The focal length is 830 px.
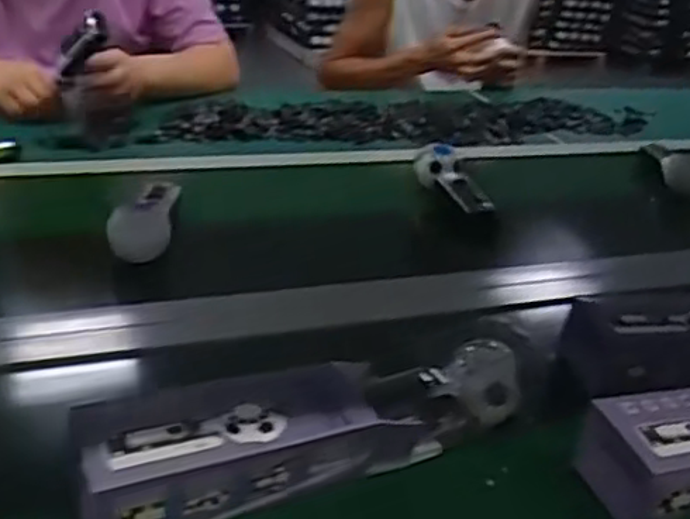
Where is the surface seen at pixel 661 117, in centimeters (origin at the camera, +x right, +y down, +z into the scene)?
(55.7, -24.9, 144.5)

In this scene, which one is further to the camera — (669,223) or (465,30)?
(465,30)

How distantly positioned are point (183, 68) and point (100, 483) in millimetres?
1000

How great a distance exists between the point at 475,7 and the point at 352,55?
0.827ft

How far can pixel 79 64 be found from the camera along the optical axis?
111.3 centimetres

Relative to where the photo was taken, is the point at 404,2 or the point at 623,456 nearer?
the point at 623,456

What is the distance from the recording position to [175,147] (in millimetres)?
1167

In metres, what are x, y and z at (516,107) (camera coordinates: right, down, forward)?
(0.300, -0.265, 1.445)

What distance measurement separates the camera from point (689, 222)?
1.259 metres

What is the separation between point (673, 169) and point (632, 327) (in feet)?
1.809

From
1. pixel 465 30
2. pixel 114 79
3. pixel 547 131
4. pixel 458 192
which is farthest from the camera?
pixel 465 30

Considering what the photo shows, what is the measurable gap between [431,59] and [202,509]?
1.183m

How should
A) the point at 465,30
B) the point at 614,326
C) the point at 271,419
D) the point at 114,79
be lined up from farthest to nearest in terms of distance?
the point at 465,30
the point at 114,79
the point at 614,326
the point at 271,419

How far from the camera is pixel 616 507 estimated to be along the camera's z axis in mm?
572

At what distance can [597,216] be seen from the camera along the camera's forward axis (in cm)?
136.5

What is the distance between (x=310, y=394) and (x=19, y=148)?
667 mm

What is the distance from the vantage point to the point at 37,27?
4.308ft

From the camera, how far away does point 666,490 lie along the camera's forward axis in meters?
0.548

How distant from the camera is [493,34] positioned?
5.190 feet

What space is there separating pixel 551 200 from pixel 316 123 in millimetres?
456

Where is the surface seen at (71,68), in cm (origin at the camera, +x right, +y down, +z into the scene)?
(-36.2, -25.3, 111.6)

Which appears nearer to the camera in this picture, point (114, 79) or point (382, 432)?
point (382, 432)

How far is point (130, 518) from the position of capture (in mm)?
499
